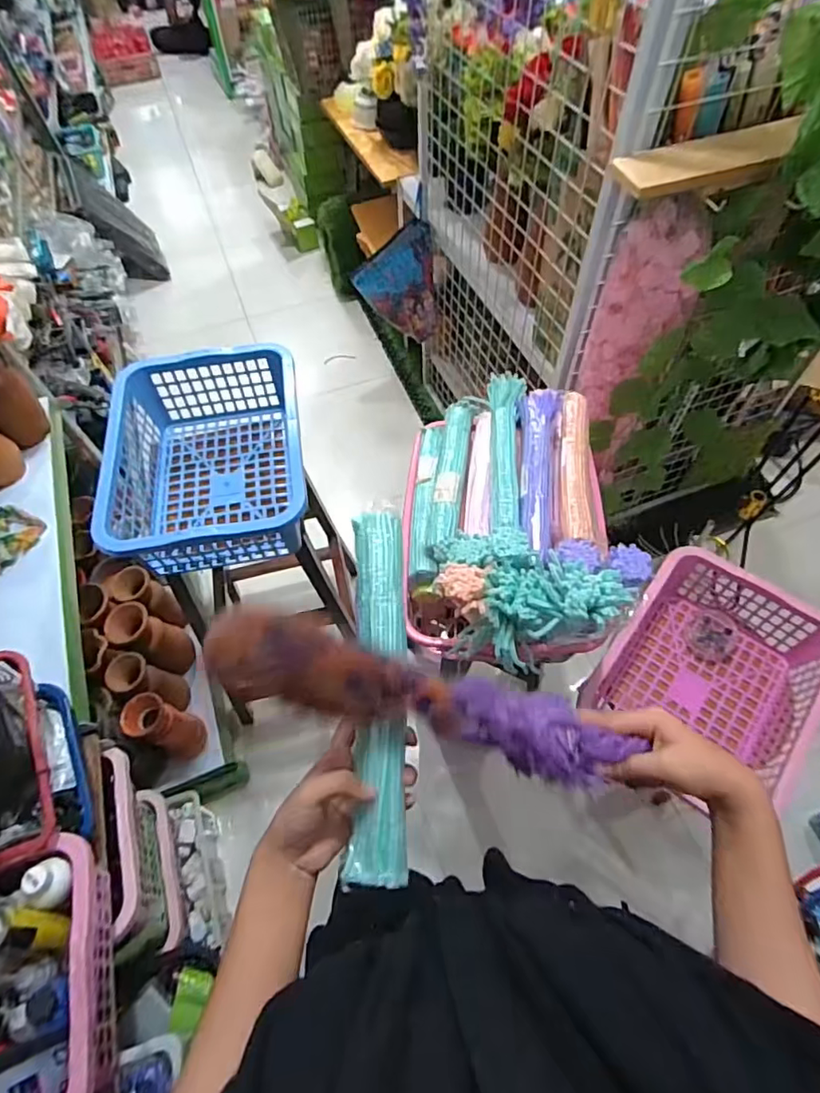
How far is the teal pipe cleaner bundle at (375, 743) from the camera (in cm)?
46.2
